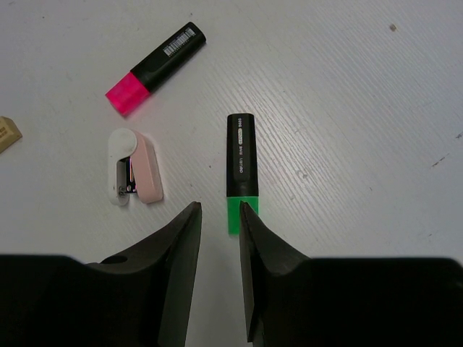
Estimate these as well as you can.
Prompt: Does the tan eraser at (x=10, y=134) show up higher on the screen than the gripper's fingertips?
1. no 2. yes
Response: 2. yes

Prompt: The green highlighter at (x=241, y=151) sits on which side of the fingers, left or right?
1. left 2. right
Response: 2. right

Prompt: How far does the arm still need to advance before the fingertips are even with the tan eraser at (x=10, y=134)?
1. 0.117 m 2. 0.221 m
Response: 1. 0.117 m

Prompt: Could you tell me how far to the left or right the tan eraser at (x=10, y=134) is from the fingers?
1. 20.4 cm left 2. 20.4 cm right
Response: 1. 20.4 cm left

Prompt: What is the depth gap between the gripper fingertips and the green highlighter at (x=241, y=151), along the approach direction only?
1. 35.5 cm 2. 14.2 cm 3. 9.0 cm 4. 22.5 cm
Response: 3. 9.0 cm

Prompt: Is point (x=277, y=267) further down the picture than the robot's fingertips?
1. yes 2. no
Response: 1. yes

